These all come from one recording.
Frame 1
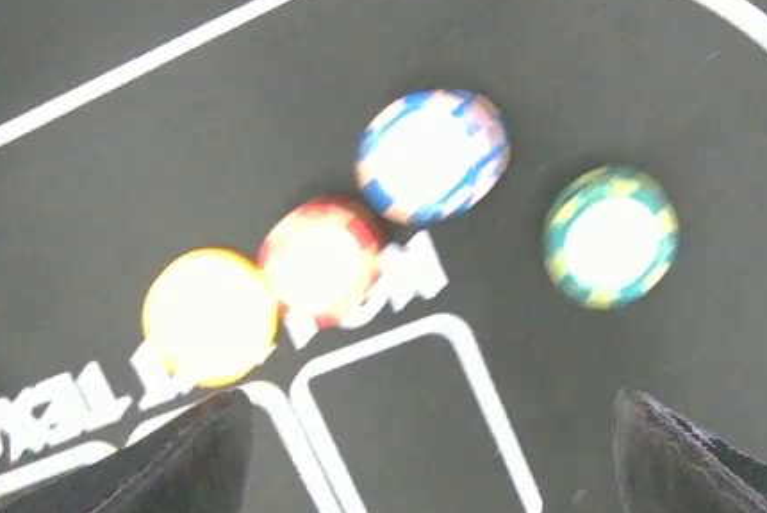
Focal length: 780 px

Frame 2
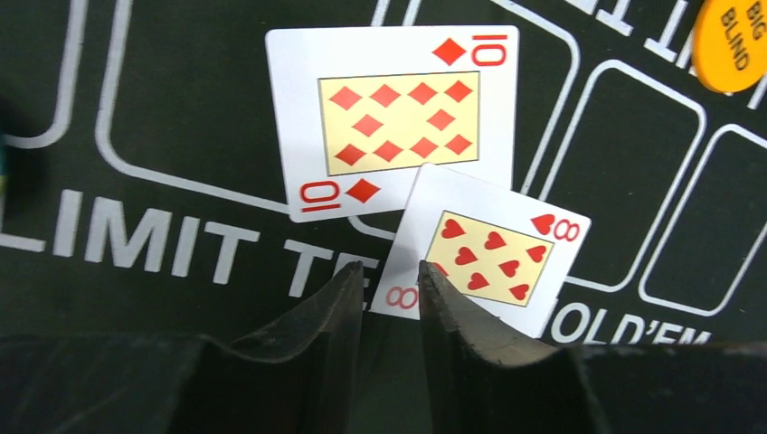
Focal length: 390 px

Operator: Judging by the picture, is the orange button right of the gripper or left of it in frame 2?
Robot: right
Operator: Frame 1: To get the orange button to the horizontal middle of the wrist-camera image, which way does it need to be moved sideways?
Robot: right
